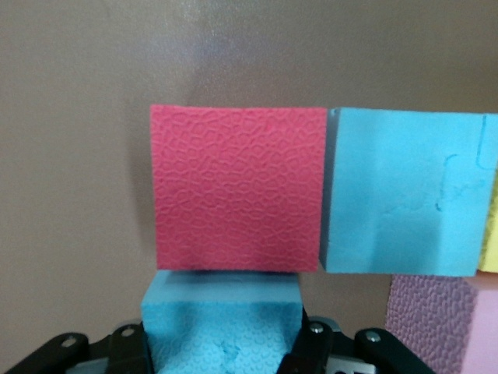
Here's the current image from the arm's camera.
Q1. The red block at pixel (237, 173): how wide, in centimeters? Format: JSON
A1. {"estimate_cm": 5.8}

